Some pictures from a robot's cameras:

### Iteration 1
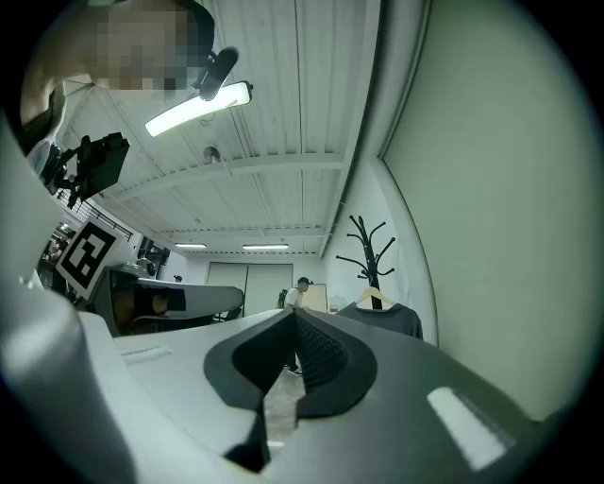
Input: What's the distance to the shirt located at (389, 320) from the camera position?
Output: 0.54 m
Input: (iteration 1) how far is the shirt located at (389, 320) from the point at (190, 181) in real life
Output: 2.62 m

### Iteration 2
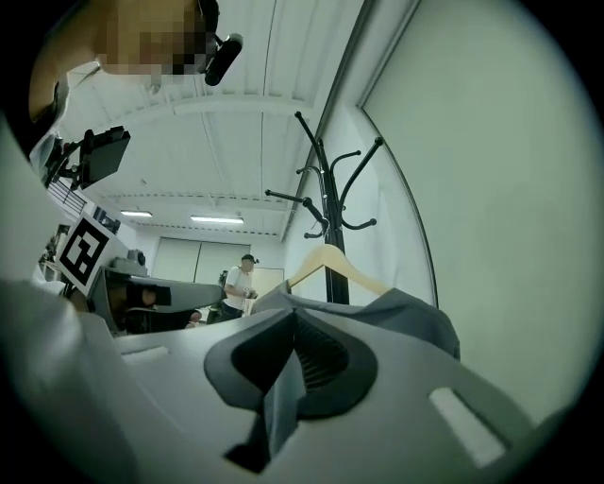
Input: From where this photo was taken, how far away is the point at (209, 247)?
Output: 4.07 m
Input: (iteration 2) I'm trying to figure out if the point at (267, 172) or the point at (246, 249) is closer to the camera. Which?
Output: the point at (267, 172)
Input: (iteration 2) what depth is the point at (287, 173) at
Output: 2.08 m
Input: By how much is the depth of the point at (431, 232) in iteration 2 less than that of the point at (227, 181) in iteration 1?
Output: 1.51 m
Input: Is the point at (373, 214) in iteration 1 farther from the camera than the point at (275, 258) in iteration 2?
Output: no
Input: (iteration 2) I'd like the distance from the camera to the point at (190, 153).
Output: 1.54 m
